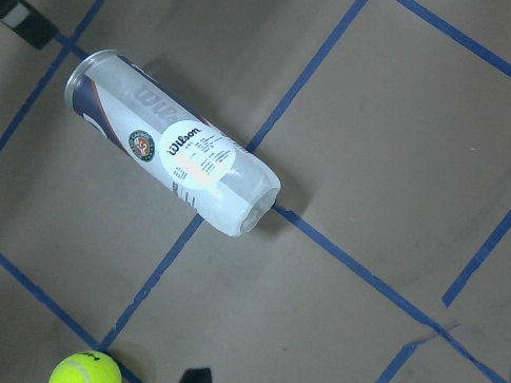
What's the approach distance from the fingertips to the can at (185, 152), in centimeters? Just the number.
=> 27.6
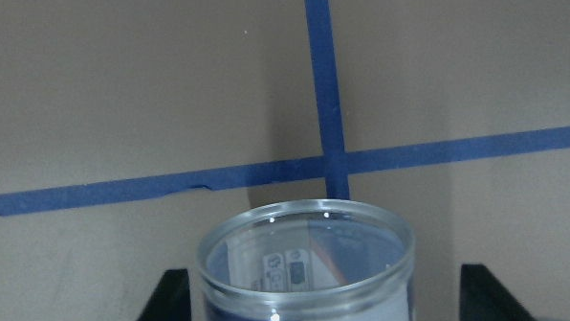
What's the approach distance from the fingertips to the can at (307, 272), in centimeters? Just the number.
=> 3.6
